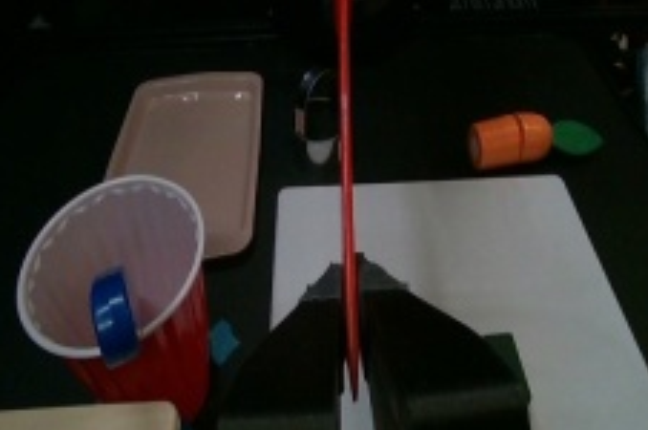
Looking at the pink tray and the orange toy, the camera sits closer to the orange toy.
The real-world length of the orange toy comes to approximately 0.084 m.
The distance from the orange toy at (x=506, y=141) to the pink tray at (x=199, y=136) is 0.340 m.
